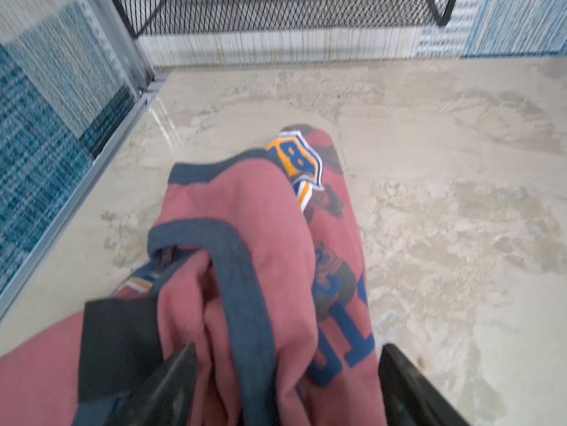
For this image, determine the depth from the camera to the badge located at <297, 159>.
roughly 18.6 centimetres
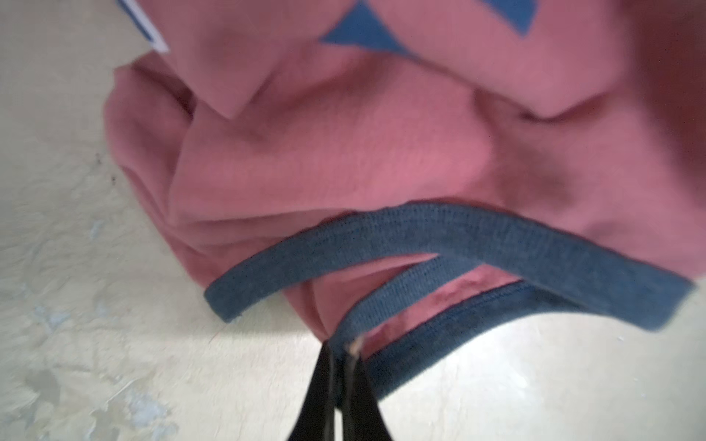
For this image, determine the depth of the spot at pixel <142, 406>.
roughly 12.7 centimetres
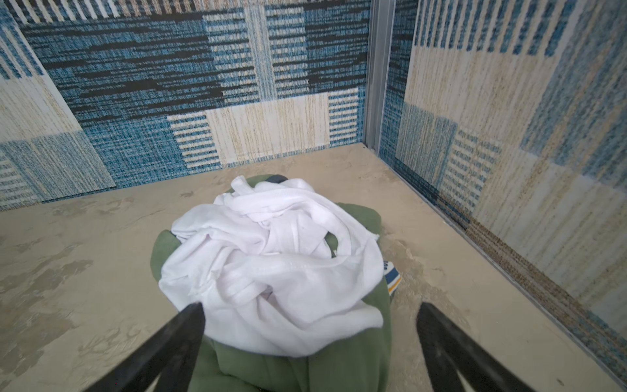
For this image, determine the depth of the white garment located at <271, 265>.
roughly 15.9 centimetres
